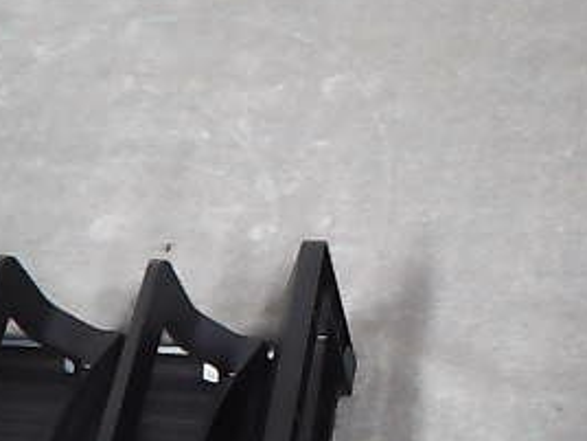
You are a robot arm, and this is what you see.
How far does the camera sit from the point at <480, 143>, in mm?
It's 422 mm away.
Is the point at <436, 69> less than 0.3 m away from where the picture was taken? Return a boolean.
false
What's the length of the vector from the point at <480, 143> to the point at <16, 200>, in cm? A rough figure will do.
About 21 cm, straight-line.
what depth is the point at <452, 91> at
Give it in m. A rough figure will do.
The camera is 0.44 m from the point at <452, 91>.
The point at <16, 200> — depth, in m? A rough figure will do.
Looks like 0.45 m.
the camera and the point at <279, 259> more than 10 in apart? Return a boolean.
true
